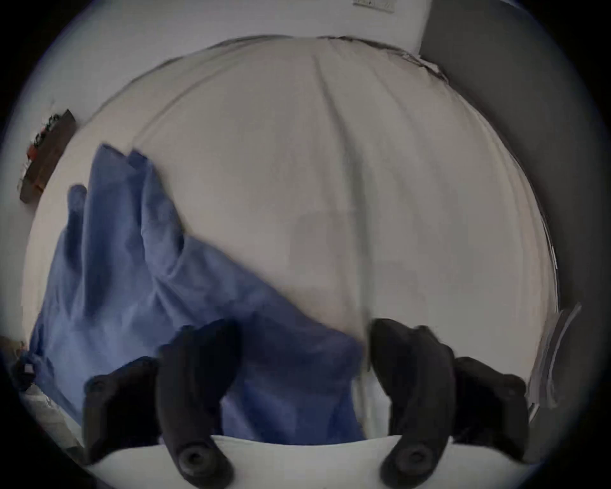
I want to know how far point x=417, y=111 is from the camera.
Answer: About 0.19 meters.
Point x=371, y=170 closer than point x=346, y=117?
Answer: yes
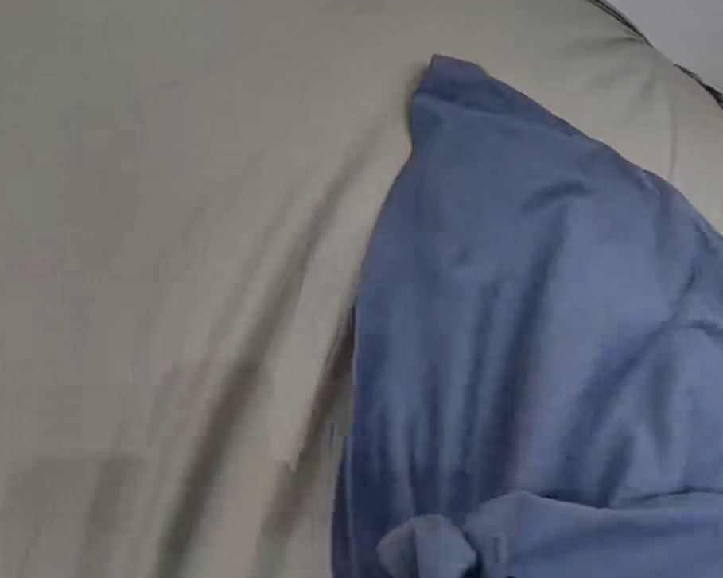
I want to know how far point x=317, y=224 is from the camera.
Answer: About 0.27 meters.
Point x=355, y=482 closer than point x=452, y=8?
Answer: yes
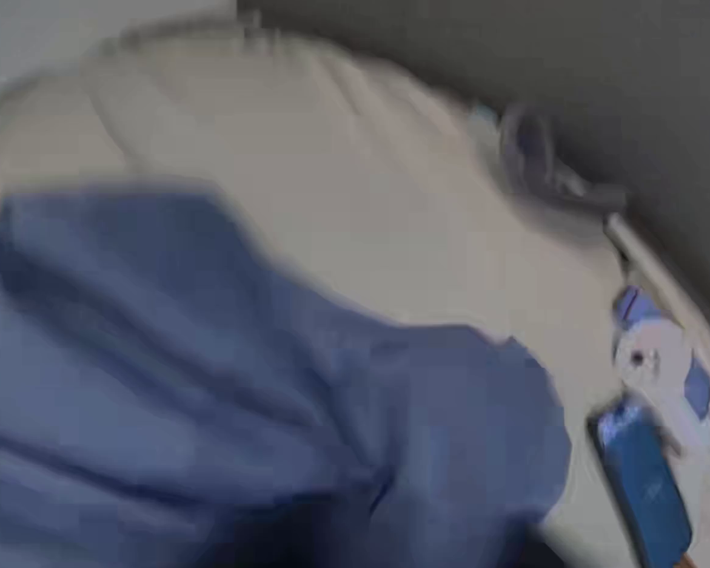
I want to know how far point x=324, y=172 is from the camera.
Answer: About 0.27 meters.
